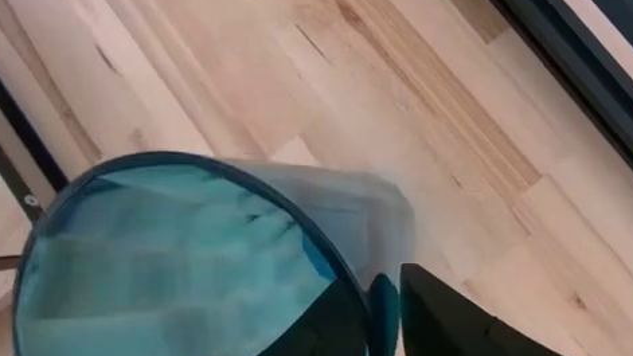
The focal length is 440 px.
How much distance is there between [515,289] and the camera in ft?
0.744

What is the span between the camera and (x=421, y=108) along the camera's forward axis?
248mm

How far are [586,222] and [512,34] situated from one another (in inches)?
4.41

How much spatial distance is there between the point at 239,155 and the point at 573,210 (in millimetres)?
193

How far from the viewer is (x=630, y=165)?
0.220 meters

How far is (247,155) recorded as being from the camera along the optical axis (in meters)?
0.268

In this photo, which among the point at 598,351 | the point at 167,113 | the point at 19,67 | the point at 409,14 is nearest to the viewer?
the point at 598,351

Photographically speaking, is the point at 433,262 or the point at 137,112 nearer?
the point at 433,262

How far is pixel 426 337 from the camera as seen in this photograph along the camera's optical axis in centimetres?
7.9

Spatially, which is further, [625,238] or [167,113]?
[167,113]

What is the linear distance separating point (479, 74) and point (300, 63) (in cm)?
10.4

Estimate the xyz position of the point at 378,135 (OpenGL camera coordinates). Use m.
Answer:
(0.036, 0.025, -0.252)

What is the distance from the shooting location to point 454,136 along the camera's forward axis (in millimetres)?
243

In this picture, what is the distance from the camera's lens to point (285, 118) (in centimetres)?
26.5

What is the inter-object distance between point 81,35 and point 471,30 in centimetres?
24.7

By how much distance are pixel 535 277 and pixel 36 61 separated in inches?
13.42

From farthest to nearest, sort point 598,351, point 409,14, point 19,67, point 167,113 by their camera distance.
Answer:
point 19,67
point 167,113
point 409,14
point 598,351

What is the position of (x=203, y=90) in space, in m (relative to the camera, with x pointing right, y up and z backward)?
(-0.069, 0.053, -0.278)

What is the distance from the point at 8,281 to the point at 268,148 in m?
0.157

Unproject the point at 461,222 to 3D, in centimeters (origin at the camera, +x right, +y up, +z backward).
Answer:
(8.1, -2.5, -23.7)

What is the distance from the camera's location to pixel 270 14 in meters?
0.274

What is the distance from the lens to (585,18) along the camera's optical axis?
0.732 ft

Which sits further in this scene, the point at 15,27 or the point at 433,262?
the point at 15,27
